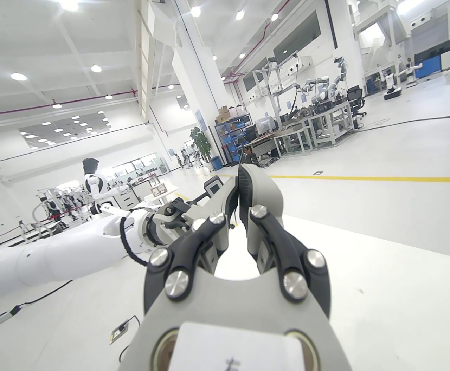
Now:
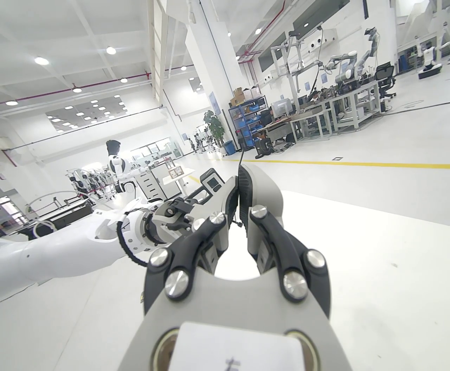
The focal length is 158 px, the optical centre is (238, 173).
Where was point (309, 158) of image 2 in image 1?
[293, 172]
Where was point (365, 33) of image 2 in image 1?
[335, 61]
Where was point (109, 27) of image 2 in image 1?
[95, 47]
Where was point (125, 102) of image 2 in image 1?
[109, 118]
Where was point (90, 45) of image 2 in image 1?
[74, 63]
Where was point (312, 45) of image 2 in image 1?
[291, 69]
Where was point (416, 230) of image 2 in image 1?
[378, 250]
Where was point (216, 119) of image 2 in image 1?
[203, 135]
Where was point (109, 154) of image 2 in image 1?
[86, 172]
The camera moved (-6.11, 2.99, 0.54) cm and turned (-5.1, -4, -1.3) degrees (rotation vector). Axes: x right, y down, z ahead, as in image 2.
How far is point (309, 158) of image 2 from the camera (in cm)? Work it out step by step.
Match in image 1: (293, 172)
Lens distortion: small
Corrected for the turn = (293, 172) rotated by (5.1, 4, 1.3) degrees = (306, 159)
Disparity in x = 306 - 309 = -3 px, too small to triangulate
Depth by eye ≈ 290.2 cm
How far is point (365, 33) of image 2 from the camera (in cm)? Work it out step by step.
Match in image 1: (335, 61)
Lens distortion: small
Corrected for the turn = (335, 61) rotated by (5.1, 4, 1.3) degrees = (362, 35)
Disparity in x = 362 - 365 = -3 px, too small to triangulate
Depth by eye ≈ 312.3 cm
